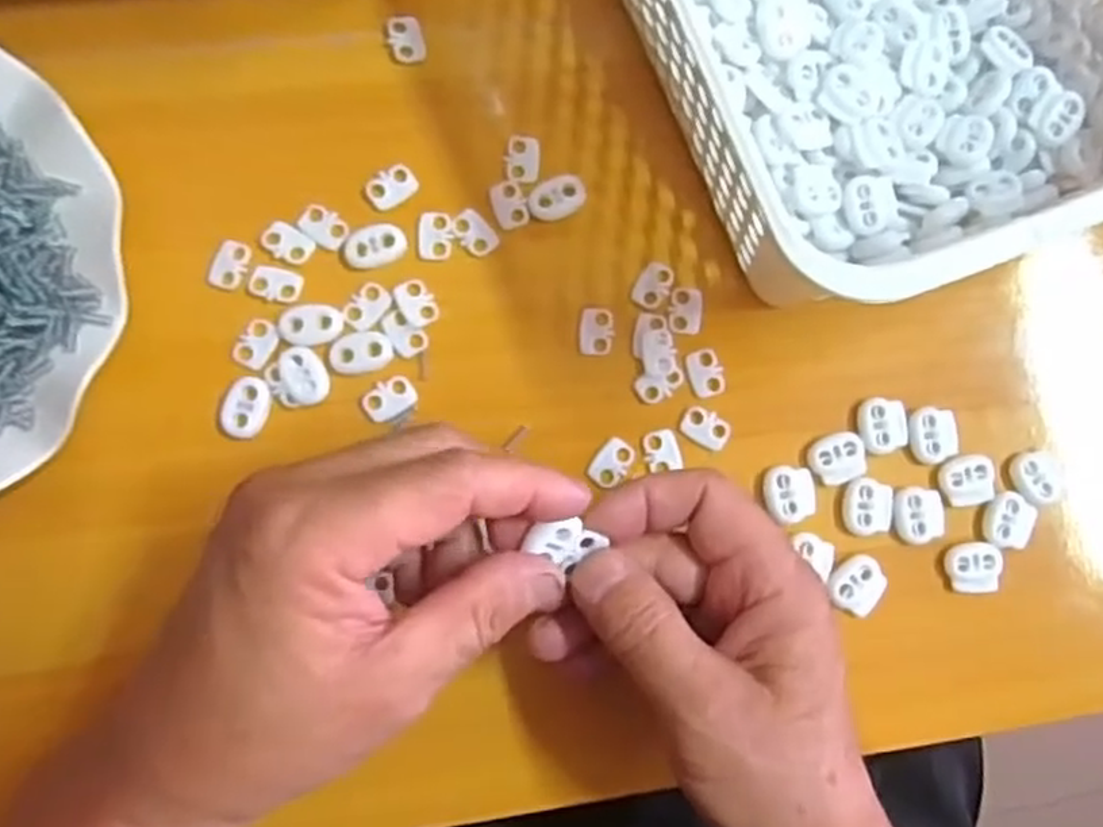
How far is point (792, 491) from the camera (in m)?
0.354
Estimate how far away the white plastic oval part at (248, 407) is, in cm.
34.0
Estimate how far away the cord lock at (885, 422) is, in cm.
36.2
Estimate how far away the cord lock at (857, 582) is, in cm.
35.6
